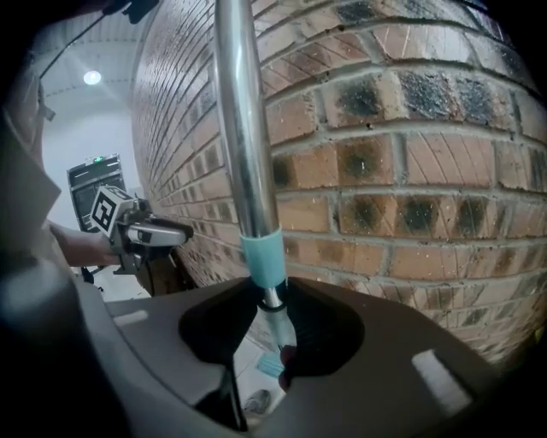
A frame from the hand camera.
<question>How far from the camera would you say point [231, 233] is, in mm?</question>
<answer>about 299 mm</answer>
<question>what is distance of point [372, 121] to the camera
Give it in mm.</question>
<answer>about 89 mm</answer>
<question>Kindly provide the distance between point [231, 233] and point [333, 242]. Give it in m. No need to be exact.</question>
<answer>about 0.23 m</answer>
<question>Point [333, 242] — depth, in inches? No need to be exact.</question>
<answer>about 6 in</answer>
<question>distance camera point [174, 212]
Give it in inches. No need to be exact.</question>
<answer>about 24 in</answer>
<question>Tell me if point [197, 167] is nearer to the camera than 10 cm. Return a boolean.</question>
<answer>false</answer>
